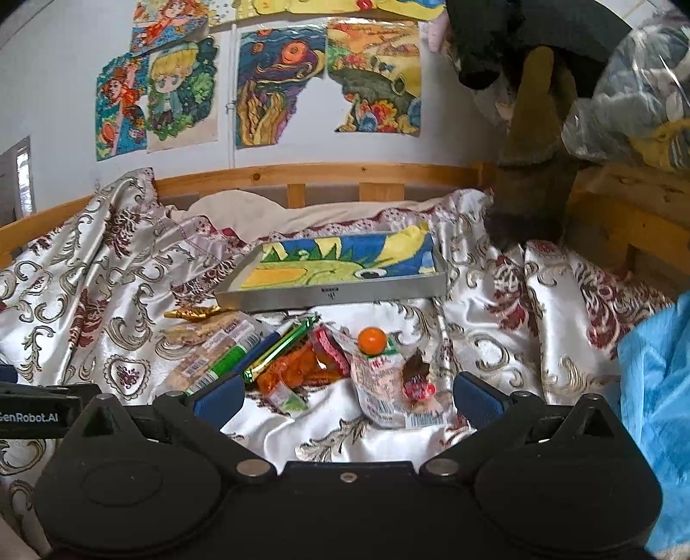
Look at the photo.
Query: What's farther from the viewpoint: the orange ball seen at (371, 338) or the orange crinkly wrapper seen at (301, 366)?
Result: the orange ball
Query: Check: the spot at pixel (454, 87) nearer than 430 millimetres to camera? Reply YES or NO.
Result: NO
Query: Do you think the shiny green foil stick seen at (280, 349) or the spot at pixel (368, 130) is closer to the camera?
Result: the shiny green foil stick seen at (280, 349)
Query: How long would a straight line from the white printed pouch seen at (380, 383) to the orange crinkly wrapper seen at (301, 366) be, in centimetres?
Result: 8.0 centimetres
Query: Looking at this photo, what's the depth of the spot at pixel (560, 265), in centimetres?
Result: 36.3 centimetres
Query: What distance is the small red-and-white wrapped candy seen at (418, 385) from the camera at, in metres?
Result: 0.286 metres
